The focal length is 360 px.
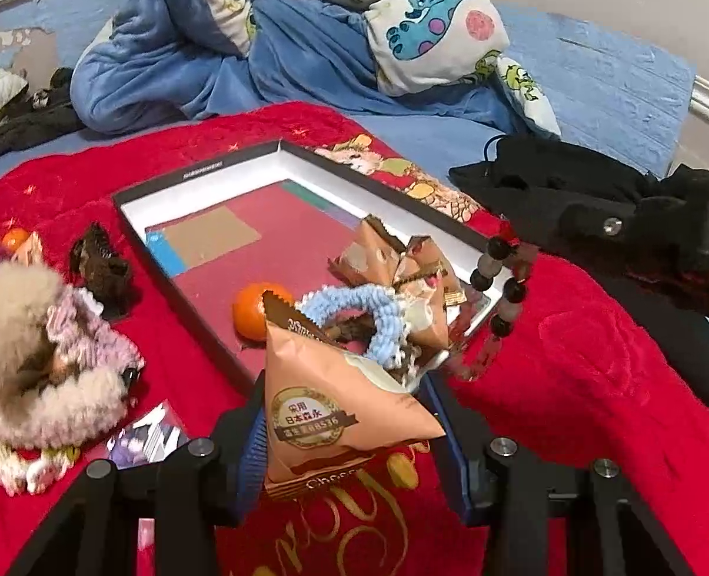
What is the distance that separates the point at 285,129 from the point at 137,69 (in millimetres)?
363

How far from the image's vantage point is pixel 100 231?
0.870ft

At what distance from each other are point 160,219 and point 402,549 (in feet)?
1.075

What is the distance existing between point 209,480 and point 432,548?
12.4cm

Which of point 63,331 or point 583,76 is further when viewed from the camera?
point 583,76

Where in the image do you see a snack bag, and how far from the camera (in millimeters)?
(332, 410), 84 millimeters

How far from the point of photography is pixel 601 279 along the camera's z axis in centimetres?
32.1

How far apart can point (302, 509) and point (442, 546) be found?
0.227ft

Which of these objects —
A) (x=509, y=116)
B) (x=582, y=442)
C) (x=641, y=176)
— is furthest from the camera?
(x=509, y=116)

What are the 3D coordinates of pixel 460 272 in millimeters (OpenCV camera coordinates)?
(87, -12, 287)

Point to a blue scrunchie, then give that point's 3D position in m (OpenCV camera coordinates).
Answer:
(358, 302), at (0.002, 0.008, 0.203)

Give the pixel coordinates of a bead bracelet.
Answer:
(502, 292)

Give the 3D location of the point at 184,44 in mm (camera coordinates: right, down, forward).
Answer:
(-364, -523, 581)

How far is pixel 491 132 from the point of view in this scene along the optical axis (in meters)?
0.763

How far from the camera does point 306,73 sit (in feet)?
2.264

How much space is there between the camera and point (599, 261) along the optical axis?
8.8cm

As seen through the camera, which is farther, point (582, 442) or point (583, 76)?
point (583, 76)

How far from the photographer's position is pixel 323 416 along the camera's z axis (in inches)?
3.31

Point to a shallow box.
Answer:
(208,169)

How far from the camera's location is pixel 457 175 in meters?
0.489

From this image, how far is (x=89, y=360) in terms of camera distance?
15.1 cm
